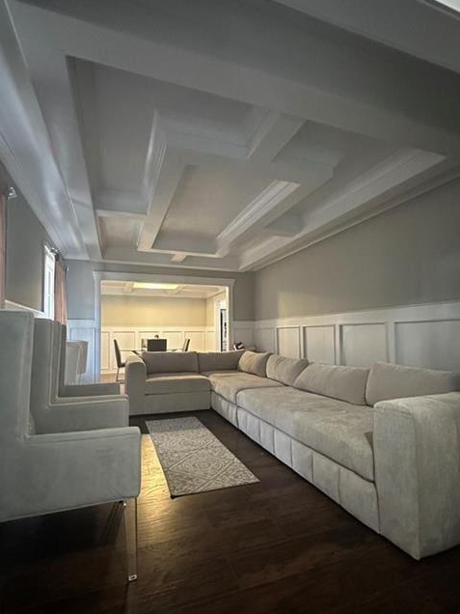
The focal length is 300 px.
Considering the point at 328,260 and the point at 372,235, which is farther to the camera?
the point at 328,260

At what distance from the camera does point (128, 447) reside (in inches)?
49.6

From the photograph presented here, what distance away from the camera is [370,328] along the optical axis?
3.29 meters

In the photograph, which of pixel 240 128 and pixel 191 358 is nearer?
pixel 240 128

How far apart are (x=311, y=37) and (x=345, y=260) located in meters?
2.53

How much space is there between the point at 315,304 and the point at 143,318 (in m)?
5.74

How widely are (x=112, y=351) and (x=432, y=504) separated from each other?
8057 mm

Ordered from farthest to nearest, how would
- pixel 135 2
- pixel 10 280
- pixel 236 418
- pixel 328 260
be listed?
pixel 328 260 > pixel 236 418 > pixel 10 280 > pixel 135 2

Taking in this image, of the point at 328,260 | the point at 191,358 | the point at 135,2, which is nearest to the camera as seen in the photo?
the point at 135,2

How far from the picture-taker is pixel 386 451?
58.7 inches

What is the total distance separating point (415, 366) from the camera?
281 centimetres

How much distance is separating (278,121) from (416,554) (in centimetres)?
243

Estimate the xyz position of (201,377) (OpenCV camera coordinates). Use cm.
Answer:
(-43, 103, 424)

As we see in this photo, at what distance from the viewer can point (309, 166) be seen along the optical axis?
8.42 ft

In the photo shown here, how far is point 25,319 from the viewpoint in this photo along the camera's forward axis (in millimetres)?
1184

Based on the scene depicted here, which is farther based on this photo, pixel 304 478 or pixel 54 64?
pixel 304 478

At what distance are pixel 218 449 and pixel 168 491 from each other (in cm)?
79

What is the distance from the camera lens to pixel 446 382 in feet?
6.54

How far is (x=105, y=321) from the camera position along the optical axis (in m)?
8.21

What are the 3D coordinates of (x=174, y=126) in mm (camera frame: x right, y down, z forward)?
(-384, -1201, 2072)

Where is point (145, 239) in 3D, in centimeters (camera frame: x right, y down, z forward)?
(-120, -92, 417)

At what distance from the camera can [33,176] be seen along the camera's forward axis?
257cm

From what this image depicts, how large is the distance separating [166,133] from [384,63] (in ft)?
4.27
